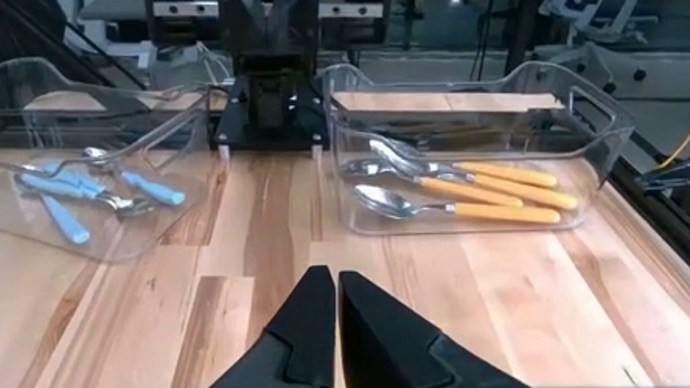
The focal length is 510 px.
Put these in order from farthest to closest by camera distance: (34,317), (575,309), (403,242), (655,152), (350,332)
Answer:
(655,152) > (403,242) > (575,309) > (34,317) > (350,332)

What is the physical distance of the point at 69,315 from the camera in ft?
1.15

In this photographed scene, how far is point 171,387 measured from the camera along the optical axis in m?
0.31

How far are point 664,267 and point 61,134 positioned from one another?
1.986 ft

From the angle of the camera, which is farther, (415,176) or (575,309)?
(415,176)

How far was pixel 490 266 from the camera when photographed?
426 mm

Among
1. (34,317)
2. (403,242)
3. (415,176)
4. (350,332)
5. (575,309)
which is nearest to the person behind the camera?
(350,332)

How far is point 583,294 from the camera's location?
1.329 feet

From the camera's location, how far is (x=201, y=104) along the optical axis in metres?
0.45

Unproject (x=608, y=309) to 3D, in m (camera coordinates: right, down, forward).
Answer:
(0.196, 0.087, 0.392)

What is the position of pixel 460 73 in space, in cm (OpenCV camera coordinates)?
(72.3, -76.2, 326.3)

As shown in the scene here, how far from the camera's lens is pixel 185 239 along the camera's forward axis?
435mm

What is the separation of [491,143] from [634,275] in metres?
0.24

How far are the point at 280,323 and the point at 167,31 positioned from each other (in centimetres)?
36.2

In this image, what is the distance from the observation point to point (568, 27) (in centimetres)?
333.3

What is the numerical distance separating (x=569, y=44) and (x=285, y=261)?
3442 millimetres

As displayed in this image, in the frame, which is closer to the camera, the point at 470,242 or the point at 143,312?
the point at 143,312

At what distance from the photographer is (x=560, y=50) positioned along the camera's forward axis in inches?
130.88

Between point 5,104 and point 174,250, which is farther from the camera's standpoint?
point 5,104

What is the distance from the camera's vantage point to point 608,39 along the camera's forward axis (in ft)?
10.83

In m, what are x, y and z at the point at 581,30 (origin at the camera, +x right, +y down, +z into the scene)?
(1.456, -1.015, 3.248)

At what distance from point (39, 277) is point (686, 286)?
0.52 metres

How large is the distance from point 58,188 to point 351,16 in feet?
1.07
